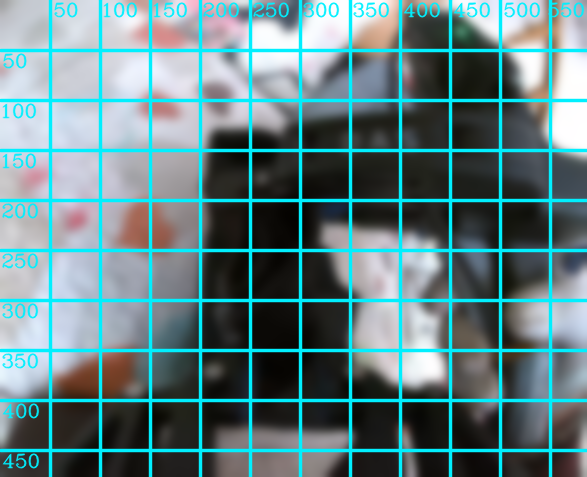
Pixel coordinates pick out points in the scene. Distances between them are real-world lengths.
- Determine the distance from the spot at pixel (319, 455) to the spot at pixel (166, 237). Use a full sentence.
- The spot at pixel (319, 455) and the spot at pixel (166, 237) are 31 cm apart.
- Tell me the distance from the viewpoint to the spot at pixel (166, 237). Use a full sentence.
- The range from the camera to the spot at pixel (166, 237) is 21 cm.
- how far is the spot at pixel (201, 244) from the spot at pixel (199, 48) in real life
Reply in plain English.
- Straight-line distance, the spot at pixel (199, 48) to the spot at pixel (201, 244): 36 cm.
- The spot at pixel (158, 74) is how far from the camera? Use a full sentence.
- The photo places the spot at pixel (158, 74) at a depth of 27 cm.
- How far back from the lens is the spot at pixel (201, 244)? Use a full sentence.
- The distance from the camera to the spot at pixel (201, 244) is 24 cm.
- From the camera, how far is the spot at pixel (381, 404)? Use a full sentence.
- The spot at pixel (381, 404) has a depth from the camera of 6 cm.
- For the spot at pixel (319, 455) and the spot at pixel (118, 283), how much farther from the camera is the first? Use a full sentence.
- The range offset of the spot at pixel (319, 455) beyond the spot at pixel (118, 283) is 9 cm.
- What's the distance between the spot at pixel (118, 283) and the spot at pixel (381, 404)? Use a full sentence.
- The distance of the spot at pixel (118, 283) from the spot at pixel (381, 404) is about 18 cm.
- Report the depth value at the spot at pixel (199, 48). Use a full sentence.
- The camera's distance to the spot at pixel (199, 48) comes out to 35 cm.
